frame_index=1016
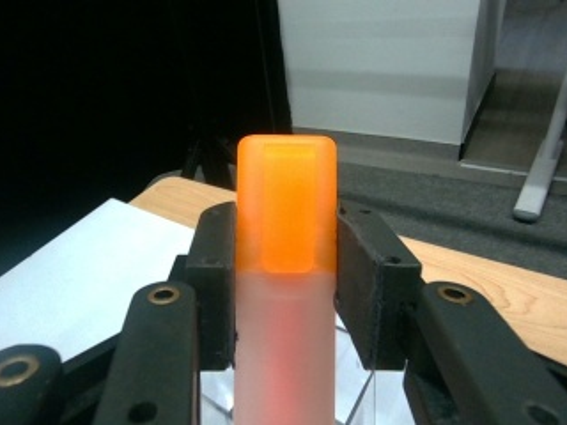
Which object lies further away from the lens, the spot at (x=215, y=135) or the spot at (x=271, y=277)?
spot at (x=215, y=135)
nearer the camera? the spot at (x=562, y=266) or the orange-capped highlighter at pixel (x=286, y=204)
orange-capped highlighter at pixel (x=286, y=204)
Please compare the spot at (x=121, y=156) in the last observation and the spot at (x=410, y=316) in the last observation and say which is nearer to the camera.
spot at (x=410, y=316) in the last observation
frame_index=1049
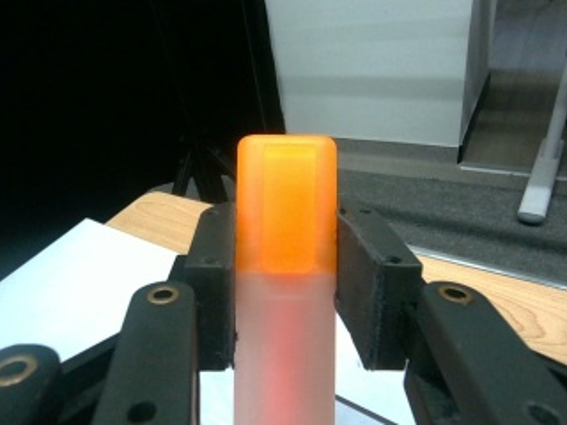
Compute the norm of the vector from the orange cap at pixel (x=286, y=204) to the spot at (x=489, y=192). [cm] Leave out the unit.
146.7
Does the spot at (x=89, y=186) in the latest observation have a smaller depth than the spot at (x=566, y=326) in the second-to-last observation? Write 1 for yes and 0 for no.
0
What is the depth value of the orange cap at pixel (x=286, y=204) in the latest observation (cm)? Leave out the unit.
9.6
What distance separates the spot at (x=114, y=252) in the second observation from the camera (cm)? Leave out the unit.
39.0
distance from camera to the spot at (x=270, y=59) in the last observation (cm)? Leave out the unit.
158.2
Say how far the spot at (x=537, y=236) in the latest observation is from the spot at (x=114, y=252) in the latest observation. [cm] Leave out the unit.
121.6
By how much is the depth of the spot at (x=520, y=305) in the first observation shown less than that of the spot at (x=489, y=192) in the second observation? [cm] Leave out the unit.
105.8
